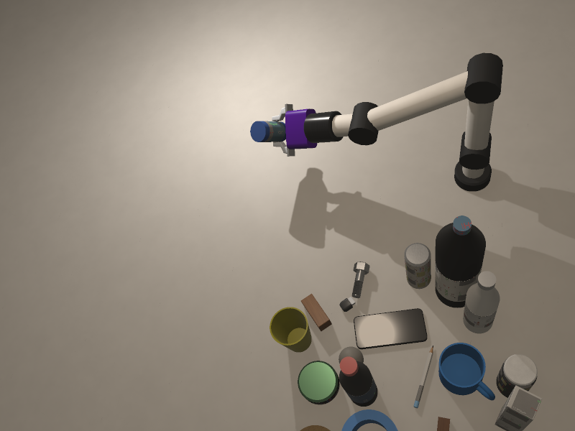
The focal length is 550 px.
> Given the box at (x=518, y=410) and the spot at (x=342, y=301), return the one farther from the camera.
the spot at (x=342, y=301)
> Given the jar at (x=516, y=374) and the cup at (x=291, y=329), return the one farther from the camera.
the cup
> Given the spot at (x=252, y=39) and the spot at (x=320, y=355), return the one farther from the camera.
the spot at (x=252, y=39)
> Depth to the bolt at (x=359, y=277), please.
48.3 in
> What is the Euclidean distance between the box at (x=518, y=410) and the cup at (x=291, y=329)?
20.0 in
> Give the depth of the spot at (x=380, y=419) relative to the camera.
41.6 in
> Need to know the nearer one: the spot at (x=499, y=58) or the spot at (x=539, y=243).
the spot at (x=499, y=58)
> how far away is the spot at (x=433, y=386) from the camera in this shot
43.6 in
